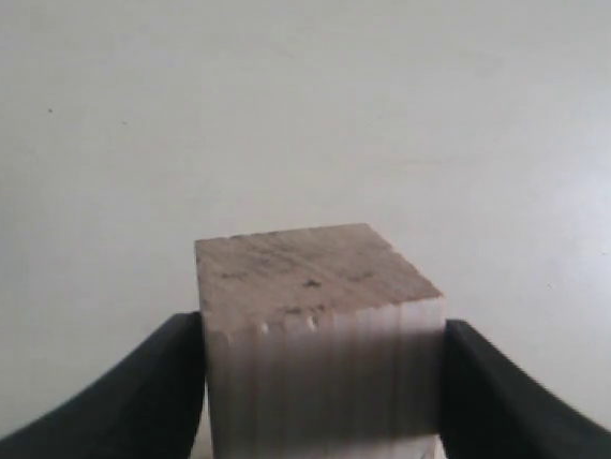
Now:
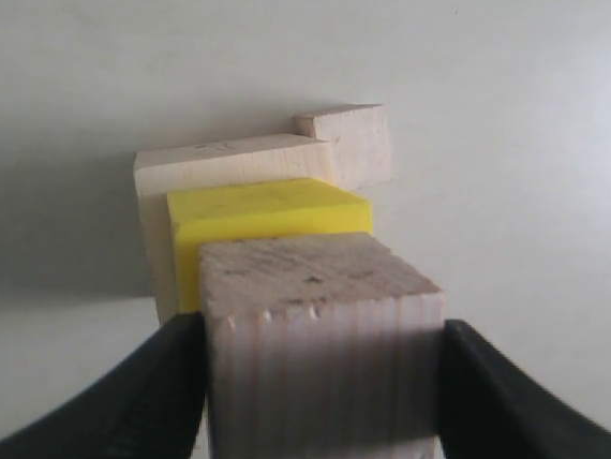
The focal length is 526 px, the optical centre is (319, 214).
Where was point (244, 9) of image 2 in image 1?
hidden
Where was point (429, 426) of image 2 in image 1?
on the gripper
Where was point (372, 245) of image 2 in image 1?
moved
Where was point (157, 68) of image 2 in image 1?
hidden
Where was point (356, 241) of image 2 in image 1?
moved
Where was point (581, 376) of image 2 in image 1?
out of view
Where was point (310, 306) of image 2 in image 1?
moved
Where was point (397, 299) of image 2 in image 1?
moved
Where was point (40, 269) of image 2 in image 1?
out of view
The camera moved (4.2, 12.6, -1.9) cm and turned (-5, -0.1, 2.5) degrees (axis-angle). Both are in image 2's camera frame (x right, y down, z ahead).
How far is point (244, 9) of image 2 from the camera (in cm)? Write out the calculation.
In image 1: hidden, so can't triangulate
Depth ≈ 27.1 cm
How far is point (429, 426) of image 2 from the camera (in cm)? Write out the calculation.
In image 1: it moves with the camera, so can't triangulate
Depth ≈ 11.6 cm
